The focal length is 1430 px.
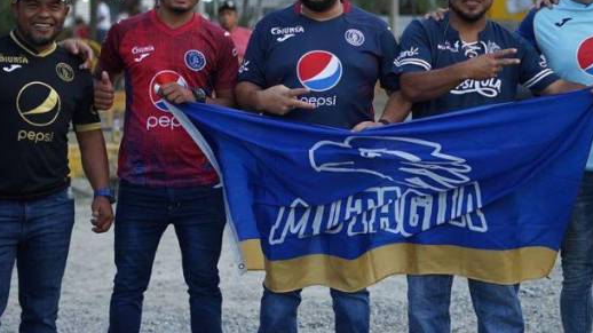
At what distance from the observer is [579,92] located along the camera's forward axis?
243 inches

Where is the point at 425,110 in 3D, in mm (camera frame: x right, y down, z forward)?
(586, -255, 6473)

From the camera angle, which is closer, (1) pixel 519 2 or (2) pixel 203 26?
(2) pixel 203 26

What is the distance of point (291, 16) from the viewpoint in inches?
251

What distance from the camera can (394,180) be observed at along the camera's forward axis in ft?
21.0

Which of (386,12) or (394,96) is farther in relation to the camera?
(386,12)

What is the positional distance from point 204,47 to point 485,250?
5.09 feet

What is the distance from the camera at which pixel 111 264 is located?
10.3 metres

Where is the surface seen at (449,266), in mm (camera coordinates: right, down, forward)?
(687, 448, 6397)

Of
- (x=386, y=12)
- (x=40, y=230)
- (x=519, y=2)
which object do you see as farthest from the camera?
(x=386, y=12)

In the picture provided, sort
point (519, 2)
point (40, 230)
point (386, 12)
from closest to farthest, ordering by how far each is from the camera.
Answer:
point (40, 230)
point (519, 2)
point (386, 12)

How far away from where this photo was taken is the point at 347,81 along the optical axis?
630cm

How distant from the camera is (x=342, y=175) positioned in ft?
21.0

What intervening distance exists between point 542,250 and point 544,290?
2876 mm

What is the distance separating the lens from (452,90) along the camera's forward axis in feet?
20.8

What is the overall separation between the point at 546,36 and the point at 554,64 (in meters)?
0.13

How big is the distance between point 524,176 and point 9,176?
7.33ft

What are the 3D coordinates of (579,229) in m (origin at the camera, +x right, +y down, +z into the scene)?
(1.28, 0.28, 6.39)

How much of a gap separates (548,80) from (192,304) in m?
1.89

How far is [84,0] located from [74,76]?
2781 cm

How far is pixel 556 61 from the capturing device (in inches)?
251

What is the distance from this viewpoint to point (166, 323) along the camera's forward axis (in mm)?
8268
